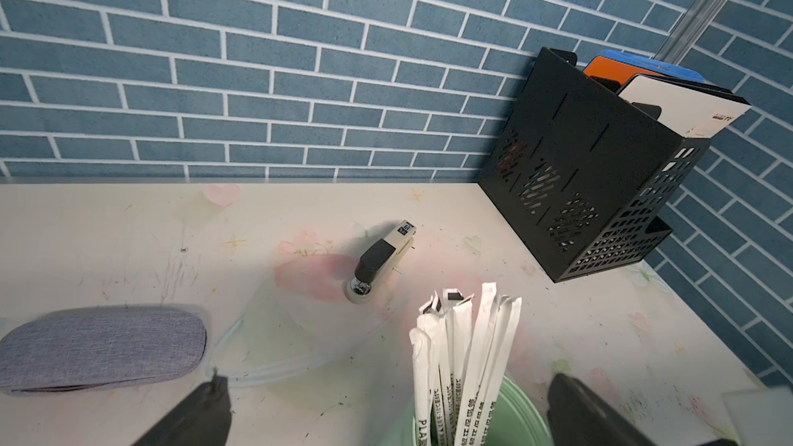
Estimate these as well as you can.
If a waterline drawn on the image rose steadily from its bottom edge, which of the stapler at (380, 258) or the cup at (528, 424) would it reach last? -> the stapler
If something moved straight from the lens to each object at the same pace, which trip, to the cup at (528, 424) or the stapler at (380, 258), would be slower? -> the stapler
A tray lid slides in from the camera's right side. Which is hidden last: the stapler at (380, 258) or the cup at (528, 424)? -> the stapler
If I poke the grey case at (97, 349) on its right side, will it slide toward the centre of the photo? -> no
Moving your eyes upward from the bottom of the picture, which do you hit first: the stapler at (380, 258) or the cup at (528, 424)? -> the cup
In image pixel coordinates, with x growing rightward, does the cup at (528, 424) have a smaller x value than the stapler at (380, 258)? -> no
